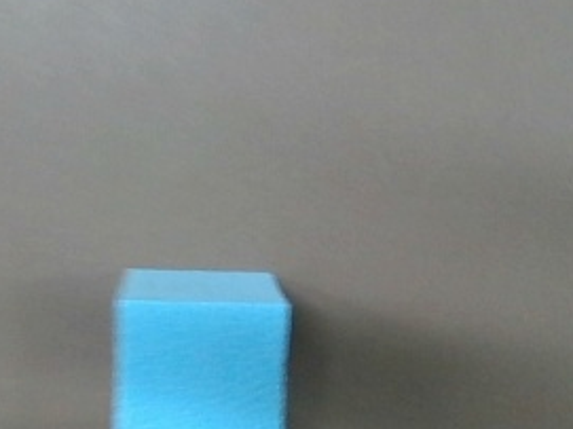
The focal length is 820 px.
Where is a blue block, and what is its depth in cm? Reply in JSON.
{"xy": [199, 334], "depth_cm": 27.7}
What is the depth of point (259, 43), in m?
0.330
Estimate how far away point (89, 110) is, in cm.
33.4
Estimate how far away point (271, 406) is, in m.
0.278
